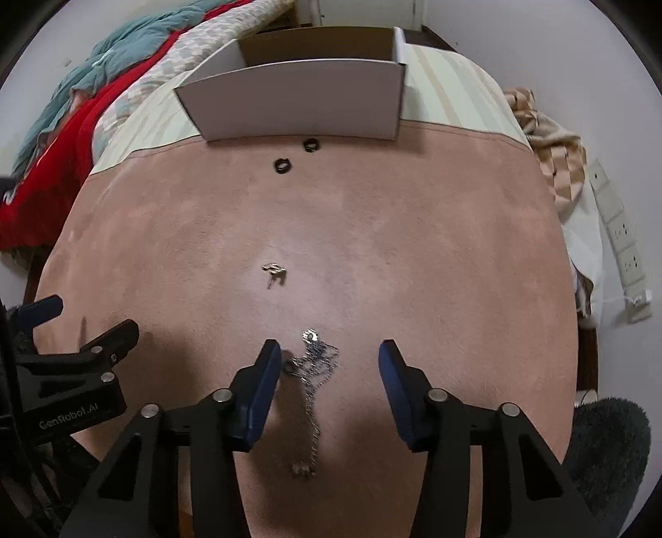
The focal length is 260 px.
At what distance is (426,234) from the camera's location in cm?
14.4

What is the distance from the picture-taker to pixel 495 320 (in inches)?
4.87

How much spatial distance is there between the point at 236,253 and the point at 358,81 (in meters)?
0.14

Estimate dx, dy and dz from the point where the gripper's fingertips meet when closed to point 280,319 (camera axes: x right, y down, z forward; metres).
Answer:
(-0.028, -0.016, 0.006)

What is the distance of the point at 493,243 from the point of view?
139 millimetres

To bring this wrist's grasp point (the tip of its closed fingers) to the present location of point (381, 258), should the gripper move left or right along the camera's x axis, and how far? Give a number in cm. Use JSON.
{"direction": "right", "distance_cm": 2.8}

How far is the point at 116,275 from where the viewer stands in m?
0.16

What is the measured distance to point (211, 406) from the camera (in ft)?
0.23

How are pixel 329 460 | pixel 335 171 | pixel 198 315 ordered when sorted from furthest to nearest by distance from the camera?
pixel 335 171 → pixel 198 315 → pixel 329 460

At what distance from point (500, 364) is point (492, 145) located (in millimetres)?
182

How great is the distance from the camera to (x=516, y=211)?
0.14m

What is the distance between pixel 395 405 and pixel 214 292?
4.67 inches

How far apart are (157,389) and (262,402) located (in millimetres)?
101

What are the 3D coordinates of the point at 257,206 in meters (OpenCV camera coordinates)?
(-0.049, -0.050, 0.162)

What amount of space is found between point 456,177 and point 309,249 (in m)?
0.12

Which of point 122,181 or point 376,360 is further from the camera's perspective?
point 122,181

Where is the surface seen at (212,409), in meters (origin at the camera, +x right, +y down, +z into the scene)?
(-0.037, 0.041, 0.067)

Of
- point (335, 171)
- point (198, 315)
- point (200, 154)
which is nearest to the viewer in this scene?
point (198, 315)

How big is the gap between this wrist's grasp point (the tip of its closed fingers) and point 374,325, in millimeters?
26

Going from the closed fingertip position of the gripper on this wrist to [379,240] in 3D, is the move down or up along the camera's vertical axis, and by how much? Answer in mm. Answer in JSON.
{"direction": "up", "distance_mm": 60}

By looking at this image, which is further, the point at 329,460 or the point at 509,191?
the point at 509,191

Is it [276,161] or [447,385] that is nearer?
[447,385]

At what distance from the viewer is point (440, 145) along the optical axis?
0.556ft

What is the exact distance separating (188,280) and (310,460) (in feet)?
0.43

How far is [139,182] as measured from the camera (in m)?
0.19

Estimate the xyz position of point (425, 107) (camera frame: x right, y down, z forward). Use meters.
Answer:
(0.091, -0.165, 0.189)

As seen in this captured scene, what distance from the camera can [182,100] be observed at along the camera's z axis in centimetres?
14.7
